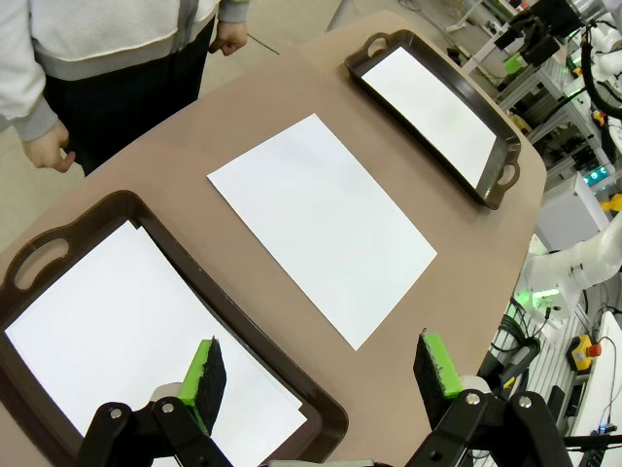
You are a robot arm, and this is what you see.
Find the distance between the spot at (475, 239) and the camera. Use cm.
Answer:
around 57.7 centimeters
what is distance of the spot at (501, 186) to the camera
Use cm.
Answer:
around 63.0 centimeters
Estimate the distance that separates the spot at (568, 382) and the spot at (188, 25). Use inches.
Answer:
around 48.5 inches
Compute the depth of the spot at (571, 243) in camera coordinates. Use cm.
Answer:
around 177.6 centimeters
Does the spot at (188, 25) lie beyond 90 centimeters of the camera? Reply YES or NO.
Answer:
NO
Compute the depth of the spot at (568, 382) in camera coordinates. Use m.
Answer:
around 0.759 meters
